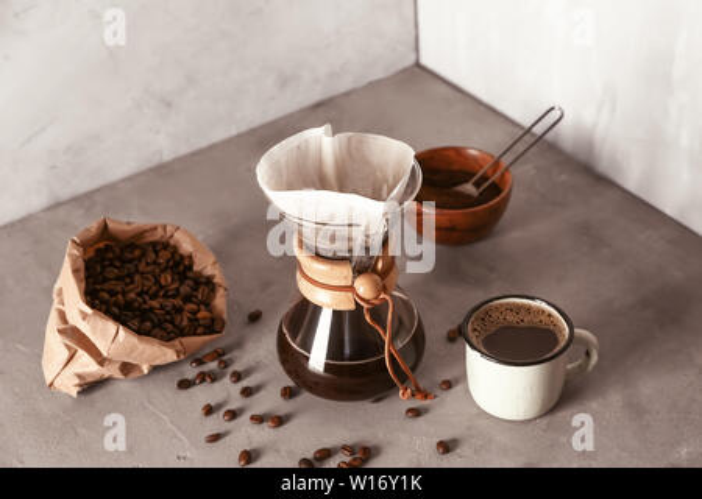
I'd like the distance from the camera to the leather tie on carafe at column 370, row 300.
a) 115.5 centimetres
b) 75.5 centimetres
a
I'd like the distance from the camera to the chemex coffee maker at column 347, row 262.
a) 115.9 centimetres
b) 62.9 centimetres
a
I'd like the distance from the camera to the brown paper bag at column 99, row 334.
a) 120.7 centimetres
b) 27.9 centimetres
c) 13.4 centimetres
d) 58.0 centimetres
a
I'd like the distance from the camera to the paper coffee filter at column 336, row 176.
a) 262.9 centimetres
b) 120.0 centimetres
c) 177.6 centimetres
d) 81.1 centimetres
b
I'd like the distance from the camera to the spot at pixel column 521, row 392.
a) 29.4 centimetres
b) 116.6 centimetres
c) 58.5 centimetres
b
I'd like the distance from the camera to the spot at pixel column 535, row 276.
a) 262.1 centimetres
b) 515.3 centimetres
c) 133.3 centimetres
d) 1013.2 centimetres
c
